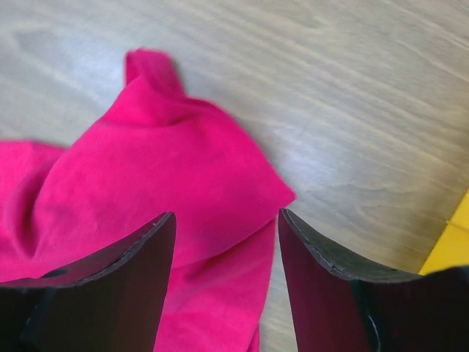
(1) What is the distance that the fingertips are from the cloth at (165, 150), in cm? Leave out the unit.
Solution: 7.3
